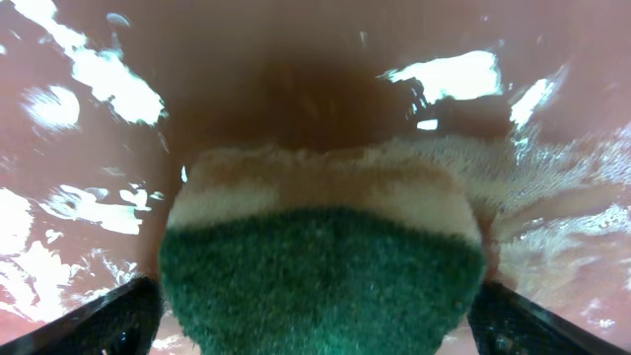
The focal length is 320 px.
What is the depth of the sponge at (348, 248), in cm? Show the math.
Physical size ≈ 6.9 cm
Opposite edges: (161, 248), (481, 248)
Apparent size = 481 - 161 = 320 px
Depth = focal length × physical size / apparent size = 320 × 6.9 / 320 = 6.9 cm
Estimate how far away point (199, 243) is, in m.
0.065
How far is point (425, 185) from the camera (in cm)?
6.9
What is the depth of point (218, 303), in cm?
7.0
